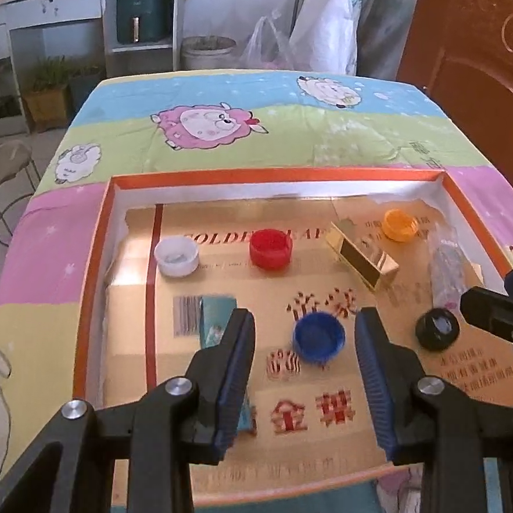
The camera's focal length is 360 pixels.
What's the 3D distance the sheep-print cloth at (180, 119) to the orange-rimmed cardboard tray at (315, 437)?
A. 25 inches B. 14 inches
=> B
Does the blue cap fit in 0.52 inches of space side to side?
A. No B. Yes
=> A
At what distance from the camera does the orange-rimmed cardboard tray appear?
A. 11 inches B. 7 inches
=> B
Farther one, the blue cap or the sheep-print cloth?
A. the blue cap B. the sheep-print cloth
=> B
